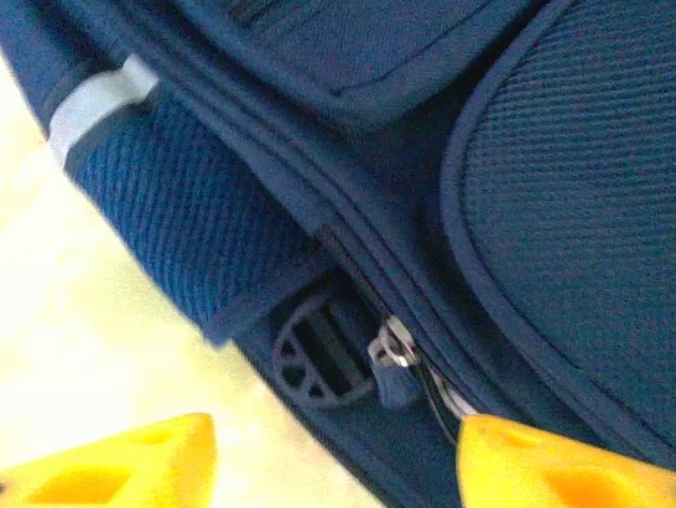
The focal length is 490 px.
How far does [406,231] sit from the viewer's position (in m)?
0.123

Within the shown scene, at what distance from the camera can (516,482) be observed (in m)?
0.066

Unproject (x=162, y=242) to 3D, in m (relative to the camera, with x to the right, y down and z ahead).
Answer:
(-0.050, -0.003, 0.139)

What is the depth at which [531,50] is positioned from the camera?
0.117 m

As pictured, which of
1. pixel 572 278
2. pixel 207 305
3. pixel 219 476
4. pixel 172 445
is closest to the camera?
pixel 172 445

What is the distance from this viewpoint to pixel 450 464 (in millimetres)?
146

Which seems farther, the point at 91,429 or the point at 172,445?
the point at 91,429

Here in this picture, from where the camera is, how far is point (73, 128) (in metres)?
0.137

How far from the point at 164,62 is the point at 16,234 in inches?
4.25

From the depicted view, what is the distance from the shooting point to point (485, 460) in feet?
0.256

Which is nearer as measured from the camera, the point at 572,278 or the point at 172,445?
the point at 172,445

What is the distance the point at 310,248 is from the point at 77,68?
84 millimetres

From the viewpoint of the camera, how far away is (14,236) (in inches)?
7.30

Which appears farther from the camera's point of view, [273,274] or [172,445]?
[273,274]

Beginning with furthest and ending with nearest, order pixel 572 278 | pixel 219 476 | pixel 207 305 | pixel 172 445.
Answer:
pixel 219 476 > pixel 207 305 > pixel 572 278 > pixel 172 445

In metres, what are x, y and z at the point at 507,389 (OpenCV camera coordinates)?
(0.042, 0.034, 0.121)

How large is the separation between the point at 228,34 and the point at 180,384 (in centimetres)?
12.3

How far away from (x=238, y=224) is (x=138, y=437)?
0.074m

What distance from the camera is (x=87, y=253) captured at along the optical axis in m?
0.185

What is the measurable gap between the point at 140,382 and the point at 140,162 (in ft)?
0.282

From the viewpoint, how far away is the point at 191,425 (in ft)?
0.267

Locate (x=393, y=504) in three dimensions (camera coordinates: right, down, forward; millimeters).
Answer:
(17, 76, 147)

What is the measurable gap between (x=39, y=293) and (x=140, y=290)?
0.039 m
